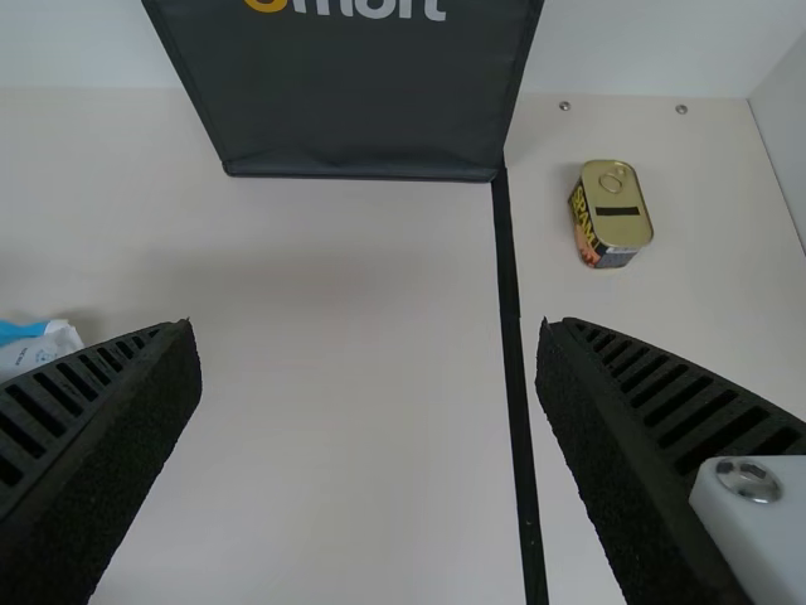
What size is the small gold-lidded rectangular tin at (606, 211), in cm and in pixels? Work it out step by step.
True size ≈ 10.7 cm
Endpoints: (592, 162), (623, 265)
Apparent size = √((623 − 592)² + (265 − 162)²) = 108 px
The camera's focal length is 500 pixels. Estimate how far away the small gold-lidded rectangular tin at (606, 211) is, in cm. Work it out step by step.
Distance = focal length × true size ÷ apparent size = 500 × 10.7 ÷ 108 = 49.5 cm
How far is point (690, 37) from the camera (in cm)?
52.2
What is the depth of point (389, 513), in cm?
39.4
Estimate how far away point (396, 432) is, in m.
0.420
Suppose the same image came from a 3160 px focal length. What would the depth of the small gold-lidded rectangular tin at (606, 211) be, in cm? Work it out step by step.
Distance = focal length × true size ÷ apparent size = 3160 × 10.7 ÷ 108 = 313.1 cm
